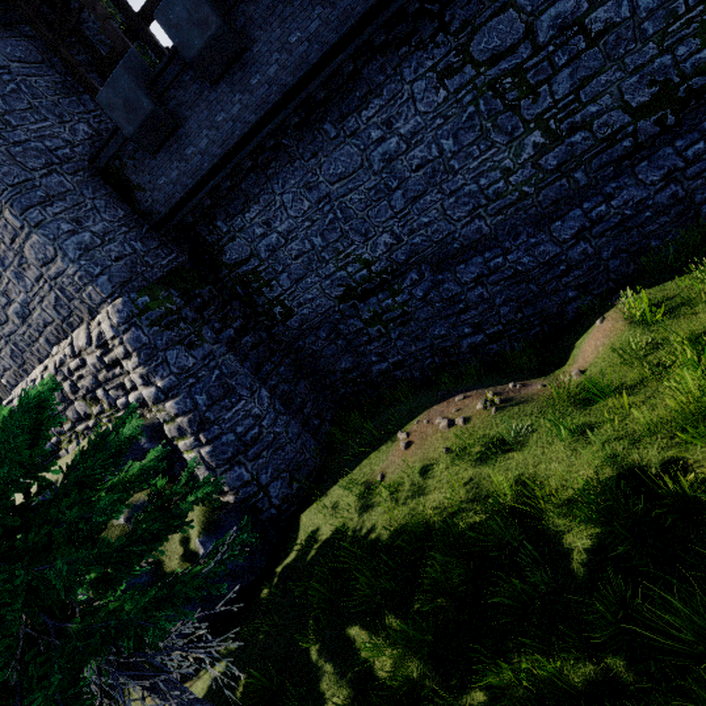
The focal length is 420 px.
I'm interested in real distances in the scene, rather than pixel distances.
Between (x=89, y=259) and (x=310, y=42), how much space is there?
8.60 metres

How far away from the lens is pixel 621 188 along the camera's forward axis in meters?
10.6

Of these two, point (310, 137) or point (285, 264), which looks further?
point (285, 264)

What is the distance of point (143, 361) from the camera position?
499 inches

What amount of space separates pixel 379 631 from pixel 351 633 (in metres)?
0.85

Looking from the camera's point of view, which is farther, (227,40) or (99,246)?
(99,246)

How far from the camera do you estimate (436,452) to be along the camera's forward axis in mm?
9797

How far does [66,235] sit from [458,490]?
1271cm

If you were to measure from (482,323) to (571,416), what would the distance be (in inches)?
241

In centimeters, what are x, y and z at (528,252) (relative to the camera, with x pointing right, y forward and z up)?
(514, 1195, 293)

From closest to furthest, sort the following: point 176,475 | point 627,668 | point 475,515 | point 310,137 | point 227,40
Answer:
1. point 627,668
2. point 475,515
3. point 227,40
4. point 310,137
5. point 176,475

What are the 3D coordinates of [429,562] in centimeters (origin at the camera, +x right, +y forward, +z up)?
(137, 731, -368)

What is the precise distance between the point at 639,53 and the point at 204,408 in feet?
46.9

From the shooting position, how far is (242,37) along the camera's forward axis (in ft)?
35.3

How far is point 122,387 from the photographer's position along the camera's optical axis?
14191 millimetres

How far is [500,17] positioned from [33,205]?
13.1 m

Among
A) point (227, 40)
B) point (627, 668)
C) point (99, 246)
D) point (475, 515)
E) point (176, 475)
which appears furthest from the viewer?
point (176, 475)

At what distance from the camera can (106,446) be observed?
254 inches

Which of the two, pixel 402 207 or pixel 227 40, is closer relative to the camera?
pixel 227 40

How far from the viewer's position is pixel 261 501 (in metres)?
12.8

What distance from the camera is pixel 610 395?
7.83 m

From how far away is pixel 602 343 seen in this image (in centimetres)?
928

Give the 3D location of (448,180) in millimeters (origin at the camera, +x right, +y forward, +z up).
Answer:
(2760, 11885, 4952)
